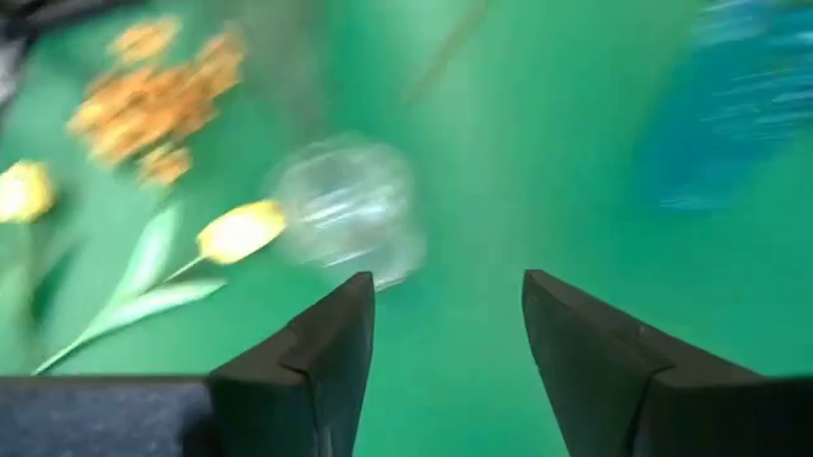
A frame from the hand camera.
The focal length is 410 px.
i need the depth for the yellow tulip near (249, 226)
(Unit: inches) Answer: The distance from the camera to the yellow tulip near (249, 226) is 11.0 in.
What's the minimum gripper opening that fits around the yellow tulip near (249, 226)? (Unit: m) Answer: For the yellow tulip near (249, 226), the width is 0.033 m.
